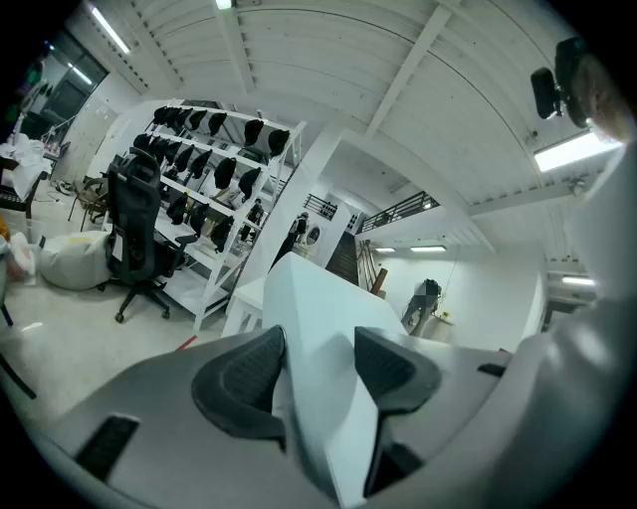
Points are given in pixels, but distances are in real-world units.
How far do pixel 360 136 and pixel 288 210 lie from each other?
1.39 meters

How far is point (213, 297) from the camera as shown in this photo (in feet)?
4.45

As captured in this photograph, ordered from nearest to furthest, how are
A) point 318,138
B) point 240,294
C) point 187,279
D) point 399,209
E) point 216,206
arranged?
point 240,294, point 216,206, point 187,279, point 318,138, point 399,209

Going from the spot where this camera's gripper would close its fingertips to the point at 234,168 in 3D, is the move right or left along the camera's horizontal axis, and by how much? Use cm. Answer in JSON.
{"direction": "left", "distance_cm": 66.1}

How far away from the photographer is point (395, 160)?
1.71 m

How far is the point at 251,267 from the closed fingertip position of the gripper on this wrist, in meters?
1.57

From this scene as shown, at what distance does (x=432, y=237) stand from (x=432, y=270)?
3.009 feet

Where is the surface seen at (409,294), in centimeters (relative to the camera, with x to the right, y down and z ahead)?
(262.8, 114.7, 384.9)

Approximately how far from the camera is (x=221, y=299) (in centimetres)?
145.5

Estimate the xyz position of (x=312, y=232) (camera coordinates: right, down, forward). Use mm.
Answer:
(-165, -653, 4259)

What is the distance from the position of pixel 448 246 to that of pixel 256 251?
452.1 centimetres

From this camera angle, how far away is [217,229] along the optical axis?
0.98 meters

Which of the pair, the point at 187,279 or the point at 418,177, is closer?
the point at 187,279

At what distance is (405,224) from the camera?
12.410 feet

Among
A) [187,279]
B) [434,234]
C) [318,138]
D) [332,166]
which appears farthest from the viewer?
[332,166]

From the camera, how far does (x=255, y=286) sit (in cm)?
63.6

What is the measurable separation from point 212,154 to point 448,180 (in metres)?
3.01

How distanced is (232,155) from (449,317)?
4188 millimetres

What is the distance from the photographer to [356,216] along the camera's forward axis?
7479mm

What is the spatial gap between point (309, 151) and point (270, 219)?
0.91m

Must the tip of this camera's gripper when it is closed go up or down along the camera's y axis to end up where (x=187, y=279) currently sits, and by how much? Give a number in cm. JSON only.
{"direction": "down", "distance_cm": 21.9}

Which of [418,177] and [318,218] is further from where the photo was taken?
[318,218]

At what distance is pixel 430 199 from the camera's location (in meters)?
3.37

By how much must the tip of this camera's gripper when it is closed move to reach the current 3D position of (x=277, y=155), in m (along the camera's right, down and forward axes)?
(-0.329, -0.842, 0.933)

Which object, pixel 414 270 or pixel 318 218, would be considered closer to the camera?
pixel 414 270

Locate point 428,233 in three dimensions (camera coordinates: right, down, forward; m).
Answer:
(2.822, -0.557, 3.316)

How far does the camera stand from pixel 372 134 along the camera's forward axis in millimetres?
1574
